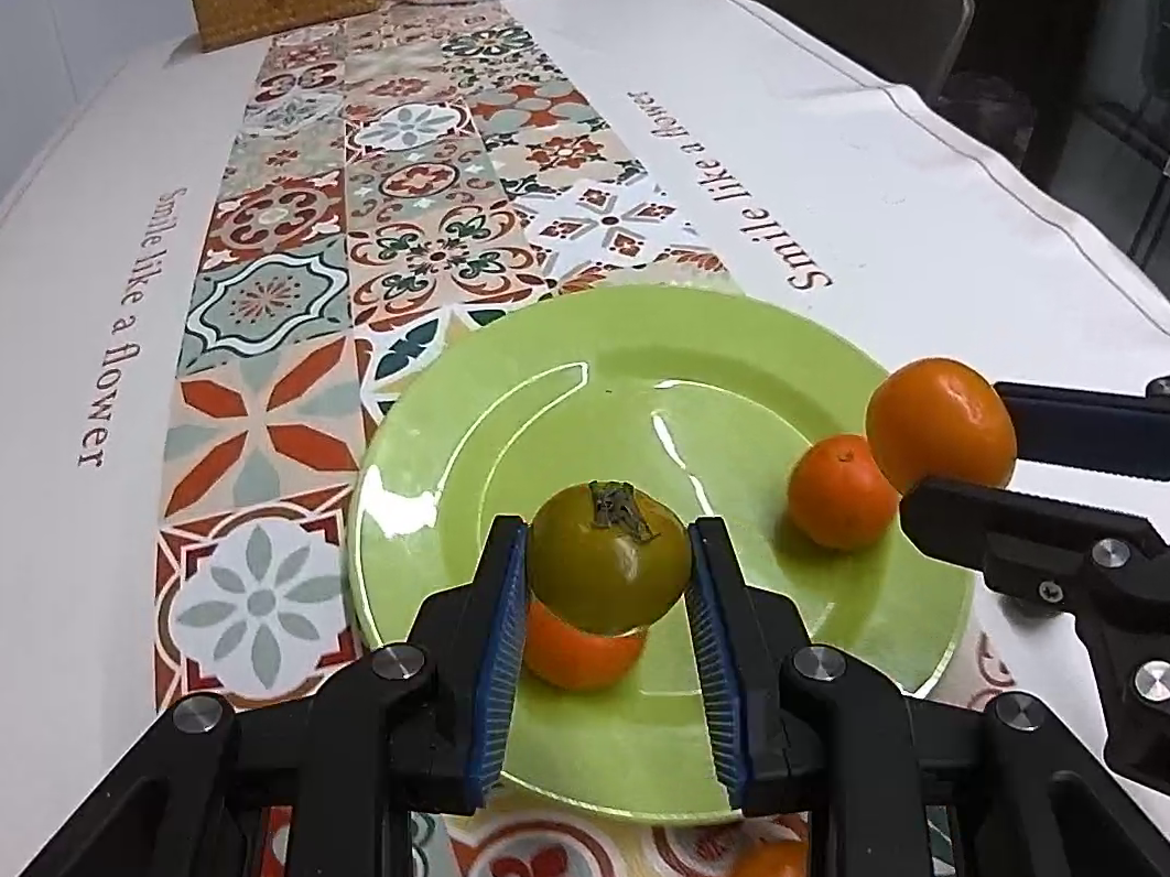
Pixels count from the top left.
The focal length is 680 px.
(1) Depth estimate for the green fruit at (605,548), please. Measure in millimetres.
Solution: 105 millimetres
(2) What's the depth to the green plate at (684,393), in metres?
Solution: 0.279 metres
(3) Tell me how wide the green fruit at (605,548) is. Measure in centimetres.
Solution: 2.8 centimetres
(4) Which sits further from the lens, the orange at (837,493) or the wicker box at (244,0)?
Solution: The wicker box
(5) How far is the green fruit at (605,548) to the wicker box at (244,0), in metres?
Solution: 0.901 metres
